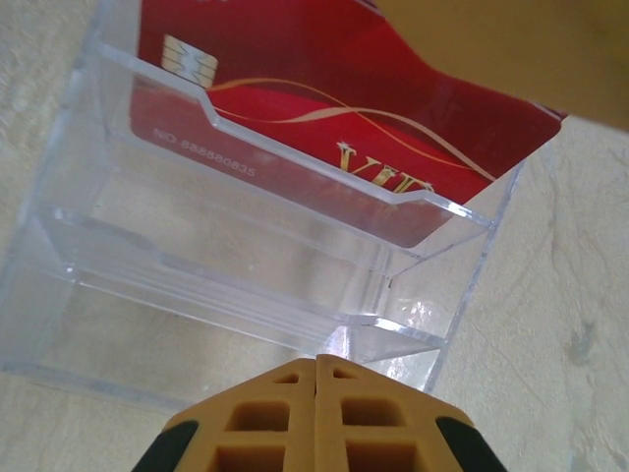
Input: I'm checking: point (570, 206) further than 0.08 m from the camera?
Output: yes
Input: Work out whether point (141, 345) or point (573, 328) is the more distant one.
Output: point (573, 328)
Input: From the camera, how far is point (542, 258)? Answer in m. Digits only.
Output: 0.177
Input: Find the depth of point (163, 370). Answer in m. Digits only.
Output: 0.127
